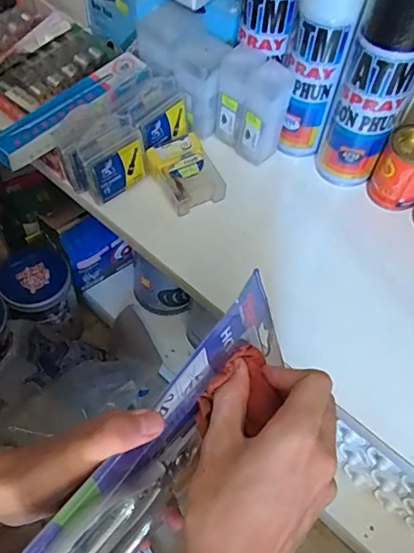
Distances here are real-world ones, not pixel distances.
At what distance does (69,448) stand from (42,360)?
1.571 ft

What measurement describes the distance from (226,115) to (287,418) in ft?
1.33

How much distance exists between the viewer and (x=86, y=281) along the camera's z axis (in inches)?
31.18

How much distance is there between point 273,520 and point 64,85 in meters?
0.52

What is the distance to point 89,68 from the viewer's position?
58.7cm

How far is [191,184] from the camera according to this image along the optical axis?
0.54 metres

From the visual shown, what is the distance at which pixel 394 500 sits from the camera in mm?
624

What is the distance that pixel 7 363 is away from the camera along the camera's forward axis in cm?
60.7

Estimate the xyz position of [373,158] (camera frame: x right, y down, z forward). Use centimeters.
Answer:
(17.1, -11.6, 54.4)

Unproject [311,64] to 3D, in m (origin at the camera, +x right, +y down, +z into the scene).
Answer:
(0.096, -0.196, 0.506)

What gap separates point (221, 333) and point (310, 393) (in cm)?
7.2

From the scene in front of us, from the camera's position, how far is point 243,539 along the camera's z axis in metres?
0.23

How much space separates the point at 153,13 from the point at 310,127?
0.22 meters

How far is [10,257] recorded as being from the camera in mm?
732

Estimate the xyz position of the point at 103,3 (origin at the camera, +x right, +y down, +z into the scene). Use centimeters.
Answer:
(-13.1, -32.3, 62.5)

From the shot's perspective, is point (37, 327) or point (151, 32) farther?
point (37, 327)

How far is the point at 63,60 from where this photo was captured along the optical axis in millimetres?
587

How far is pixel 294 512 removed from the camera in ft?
0.79

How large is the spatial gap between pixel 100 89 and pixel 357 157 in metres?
0.29
